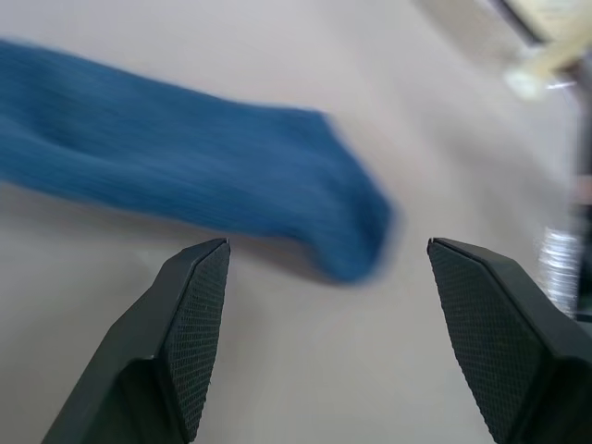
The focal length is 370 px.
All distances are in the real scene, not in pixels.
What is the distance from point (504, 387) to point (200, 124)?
0.431ft

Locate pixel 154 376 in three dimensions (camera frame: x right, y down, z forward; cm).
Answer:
(-2.3, 2.5, 5.7)

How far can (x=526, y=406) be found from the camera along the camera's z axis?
0.061 meters

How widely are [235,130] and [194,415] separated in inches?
4.49

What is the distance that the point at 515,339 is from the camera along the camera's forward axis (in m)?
0.063

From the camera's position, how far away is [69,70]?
0.123m

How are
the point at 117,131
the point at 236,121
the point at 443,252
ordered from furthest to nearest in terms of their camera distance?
the point at 236,121 > the point at 117,131 > the point at 443,252

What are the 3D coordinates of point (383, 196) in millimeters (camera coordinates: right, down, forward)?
(43, -13, 181)

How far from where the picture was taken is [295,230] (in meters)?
0.138

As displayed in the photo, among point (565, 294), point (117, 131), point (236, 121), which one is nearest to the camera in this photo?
point (117, 131)

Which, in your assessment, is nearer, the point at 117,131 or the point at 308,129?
the point at 117,131

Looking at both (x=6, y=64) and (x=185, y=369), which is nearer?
(x=185, y=369)

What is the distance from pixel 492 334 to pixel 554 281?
0.739 feet

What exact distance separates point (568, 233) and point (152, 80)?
321 millimetres

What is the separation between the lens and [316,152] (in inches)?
6.84

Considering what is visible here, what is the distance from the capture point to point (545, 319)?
6.0 cm

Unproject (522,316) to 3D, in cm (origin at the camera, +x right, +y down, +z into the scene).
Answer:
(3.9, 1.6, 6.2)

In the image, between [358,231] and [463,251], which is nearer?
[463,251]

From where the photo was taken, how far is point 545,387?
57 millimetres

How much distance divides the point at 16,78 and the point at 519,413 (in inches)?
6.31

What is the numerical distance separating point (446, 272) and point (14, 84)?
5.57 inches

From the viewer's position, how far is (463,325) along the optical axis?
0.081m

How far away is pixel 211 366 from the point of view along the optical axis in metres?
0.081
